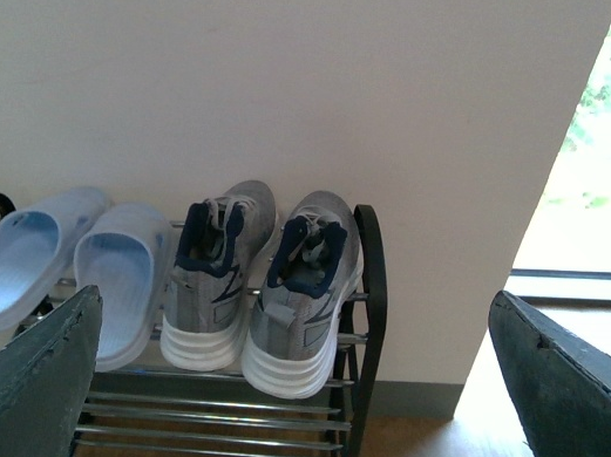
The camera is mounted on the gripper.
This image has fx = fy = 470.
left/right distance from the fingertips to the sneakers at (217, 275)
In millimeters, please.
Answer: Left by 45 mm.
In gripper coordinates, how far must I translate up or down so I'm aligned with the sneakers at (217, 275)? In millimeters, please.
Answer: Down by 201 mm.
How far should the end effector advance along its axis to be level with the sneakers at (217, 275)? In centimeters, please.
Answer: ~25 cm.
